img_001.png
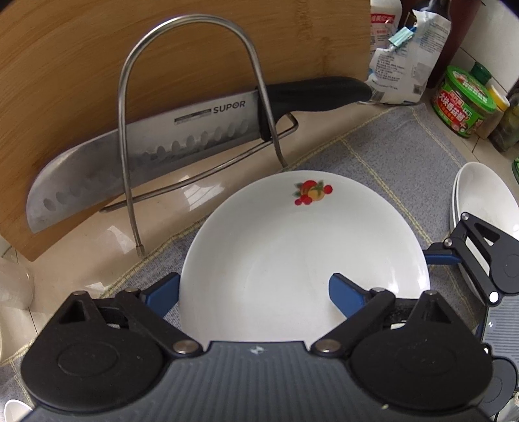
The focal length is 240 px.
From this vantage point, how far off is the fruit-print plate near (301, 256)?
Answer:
179mm.
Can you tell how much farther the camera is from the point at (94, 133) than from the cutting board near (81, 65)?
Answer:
27mm.
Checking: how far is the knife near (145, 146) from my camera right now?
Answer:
124mm.
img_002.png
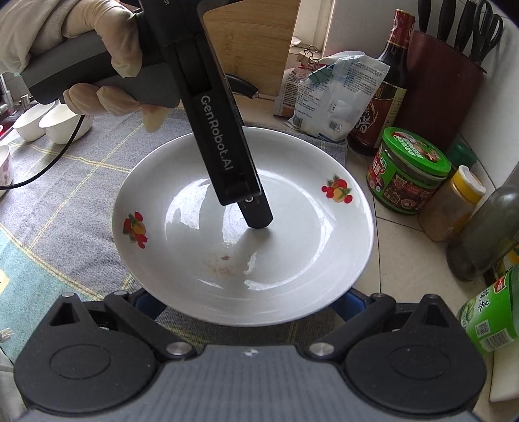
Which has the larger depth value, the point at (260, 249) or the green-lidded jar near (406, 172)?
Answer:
The green-lidded jar near (406, 172).
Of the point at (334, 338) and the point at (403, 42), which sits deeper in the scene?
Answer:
The point at (403, 42).
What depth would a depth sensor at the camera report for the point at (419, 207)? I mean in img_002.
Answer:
260mm.
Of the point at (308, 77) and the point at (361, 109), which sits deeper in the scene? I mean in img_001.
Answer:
The point at (361, 109).
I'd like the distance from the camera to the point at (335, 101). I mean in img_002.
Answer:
301mm.
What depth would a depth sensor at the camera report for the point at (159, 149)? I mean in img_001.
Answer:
131mm.
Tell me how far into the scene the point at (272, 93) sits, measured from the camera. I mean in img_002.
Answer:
334mm.
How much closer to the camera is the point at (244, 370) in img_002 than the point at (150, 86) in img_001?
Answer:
59mm.
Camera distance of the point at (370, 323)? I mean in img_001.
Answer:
68mm.
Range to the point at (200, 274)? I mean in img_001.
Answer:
148mm.
